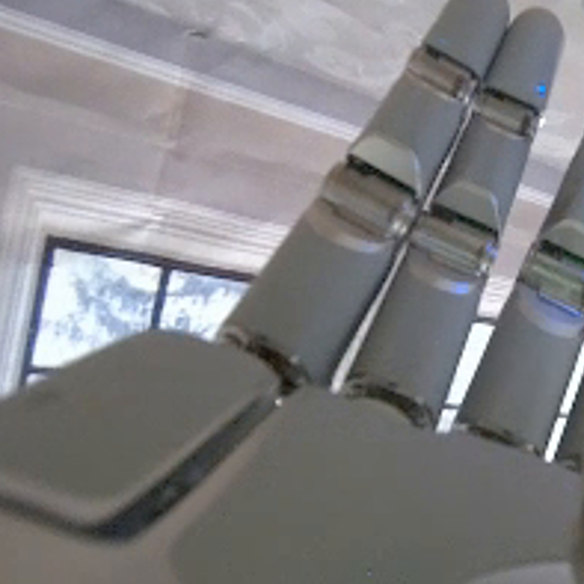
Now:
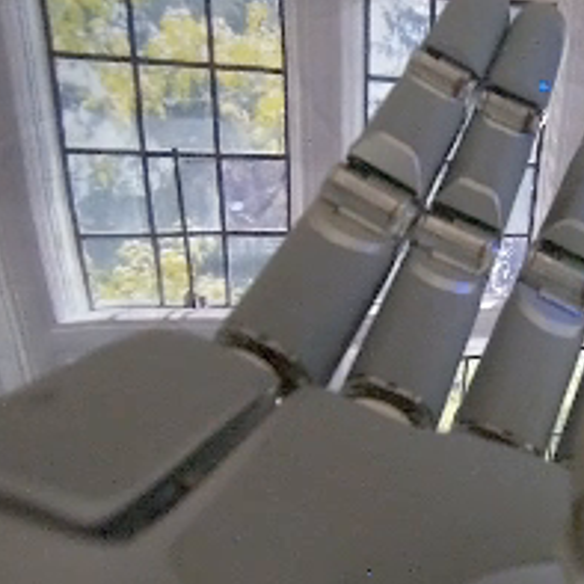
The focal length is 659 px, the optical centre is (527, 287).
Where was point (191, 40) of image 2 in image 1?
out of view
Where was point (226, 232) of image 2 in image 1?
out of view
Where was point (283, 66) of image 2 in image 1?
out of view
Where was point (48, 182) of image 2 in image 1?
out of view
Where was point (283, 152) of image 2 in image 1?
out of view
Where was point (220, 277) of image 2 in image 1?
out of view
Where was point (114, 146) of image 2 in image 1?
out of view
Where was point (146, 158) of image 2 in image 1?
out of view
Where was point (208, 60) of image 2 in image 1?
out of view
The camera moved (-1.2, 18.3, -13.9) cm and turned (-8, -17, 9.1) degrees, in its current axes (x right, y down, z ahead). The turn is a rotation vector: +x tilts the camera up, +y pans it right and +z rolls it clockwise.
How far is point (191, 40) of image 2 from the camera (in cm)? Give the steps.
Match in image 1: out of view, so can't triangulate
Estimated depth ≈ 50.7 cm
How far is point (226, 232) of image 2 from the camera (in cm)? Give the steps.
Match in image 1: out of view, so can't triangulate
Estimated depth ≈ 57.1 cm
